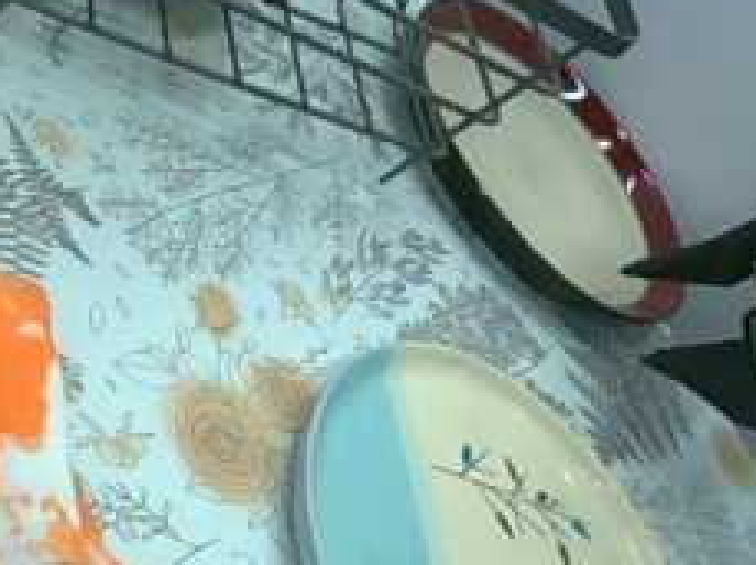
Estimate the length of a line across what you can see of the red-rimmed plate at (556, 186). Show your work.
Real size ~ 19.5 cm
Opposite edges: (413, 40), (679, 307)
Size in the image = sqrt((679 - 413)**2 + (307 - 40)**2) = 377 px
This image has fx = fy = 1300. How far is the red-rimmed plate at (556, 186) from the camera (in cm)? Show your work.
Depth = focal length * real size / size in the image = 1300 * 19.5 / 377 = 67.2 cm
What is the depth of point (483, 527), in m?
0.487
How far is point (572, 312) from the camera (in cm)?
64.3
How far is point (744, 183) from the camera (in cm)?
71.4
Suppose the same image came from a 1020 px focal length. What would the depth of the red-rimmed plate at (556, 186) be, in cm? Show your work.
Depth = focal length * real size / size in the image = 1020 * 19.5 / 377 = 52.8 cm
